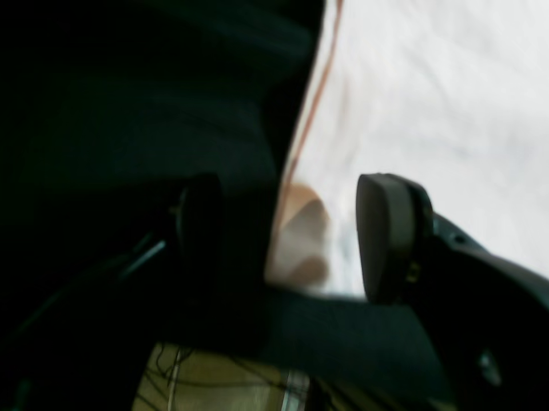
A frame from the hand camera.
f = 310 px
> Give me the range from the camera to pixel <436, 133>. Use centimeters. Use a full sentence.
Looking through the camera, pixel <436, 133> is about 14.8 centimeters away.
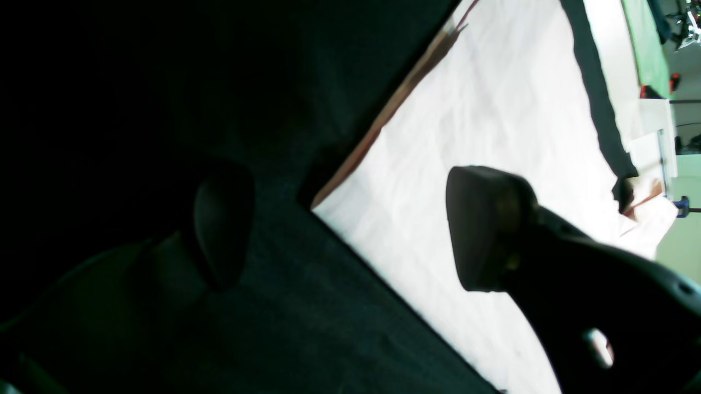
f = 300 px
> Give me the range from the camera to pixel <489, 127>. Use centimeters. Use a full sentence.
Looking through the camera, pixel <489, 127> is about 22.6 centimeters away.
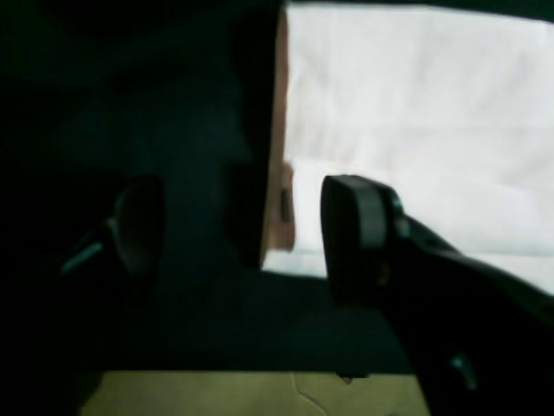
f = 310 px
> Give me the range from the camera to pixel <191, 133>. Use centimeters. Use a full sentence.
Looking through the camera, pixel <191, 133> is about 18.1 centimeters away.
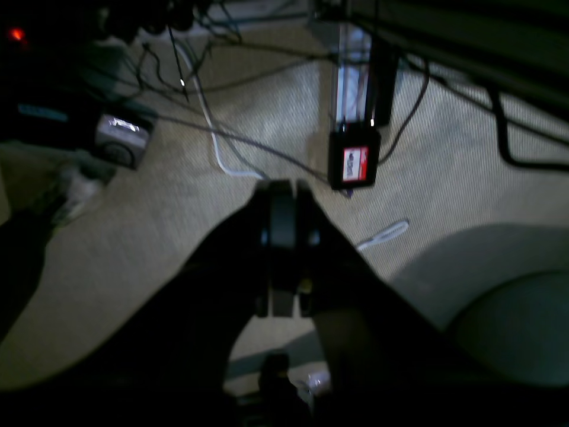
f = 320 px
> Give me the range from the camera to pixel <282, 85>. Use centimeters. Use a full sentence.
Looking through the camera, pixel <282, 85> is about 54.4 centimeters away.
